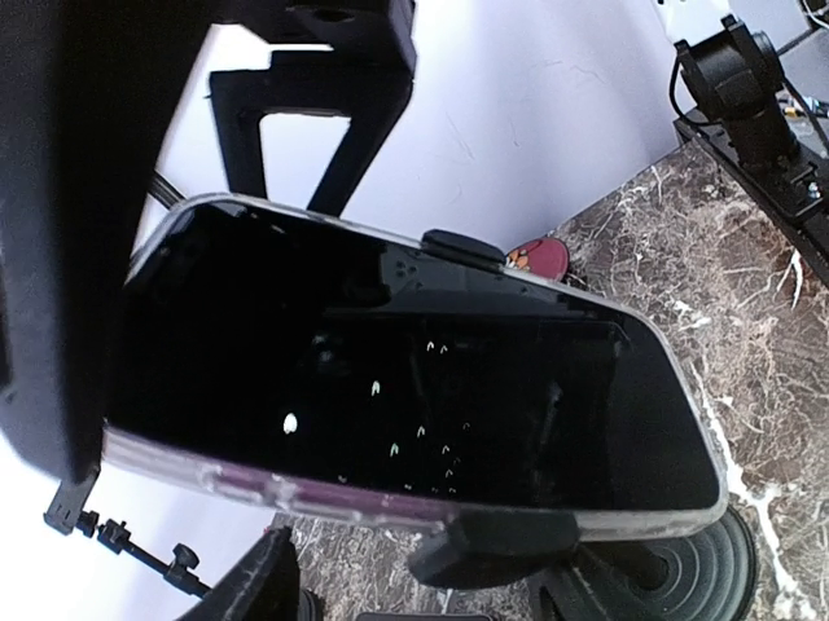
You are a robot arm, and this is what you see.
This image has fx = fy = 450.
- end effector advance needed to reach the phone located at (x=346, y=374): 1.3 centimeters
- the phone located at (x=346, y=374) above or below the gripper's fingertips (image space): above
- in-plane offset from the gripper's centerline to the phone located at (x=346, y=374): left by 1.4 centimeters / up by 4.0 centimeters
